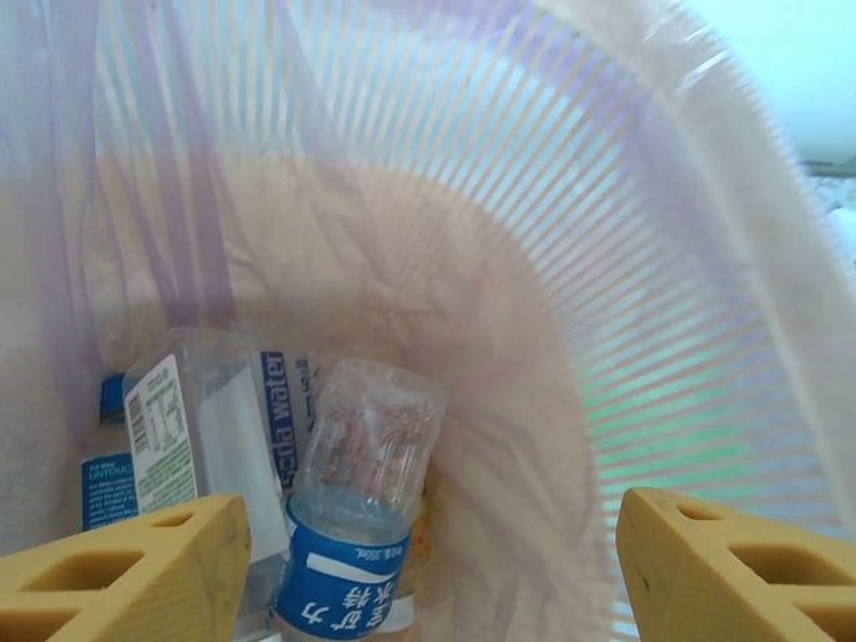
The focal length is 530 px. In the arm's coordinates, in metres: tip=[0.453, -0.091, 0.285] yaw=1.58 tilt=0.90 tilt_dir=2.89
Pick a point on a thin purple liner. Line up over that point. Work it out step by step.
Thin purple liner: at (199, 161)
Going straight down, the gripper lands at: (325, 541)
Offset right in the picture ≈ -0.067 m
Offset up in the picture ≈ 0.140 m
Picture right, in the arm's axes = (cos(yaw), sin(yaw)) = (cos(1.58), sin(1.58)) = (-0.009, 1.000)
Picture up, in the arm's axes = (-sin(yaw), cos(yaw)) = (-1.000, -0.009)
Move = offset right * picture right + offset up * picture up = -0.067 * (-0.009, 1.000) + 0.140 * (-1.000, -0.009) = (-0.139, -0.068) m
Goal = tip + move = (0.453, -0.091) + (-0.139, -0.068) = (0.314, -0.159) m
Distance to move = sqrt((-0.139)^2 + (-0.068)^2) = 0.155 m
Already lined up (within 0.02 m)? 0.155 >= 0.02, so no
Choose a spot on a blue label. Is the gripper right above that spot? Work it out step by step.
Blue label: at (343, 578)
Going straight down, the gripper lands at: (325, 541)
Offset right in the picture ≈ 0.009 m
Offset up in the picture ≈ -0.015 m
Picture right, in the arm's axes = (cos(yaw), sin(yaw)) = (cos(1.58), sin(1.58)) = (-0.009, 1.000)
Picture up, in the arm's axes = (-sin(yaw), cos(yaw)) = (-1.000, -0.009)
Move = offset right * picture right + offset up * picture up = 0.009 * (-0.009, 1.000) + (-0.015) * (-1.000, -0.009) = (0.015, 0.009) m
Goal = tip + move = (0.453, -0.091) + (0.015, 0.009) = (0.468, -0.082) m
Distance to move = sqrt(0.015^2 + 0.009^2) = 0.017 m
Lined up (within 0.02 m)? 0.017 < 0.02, so yes
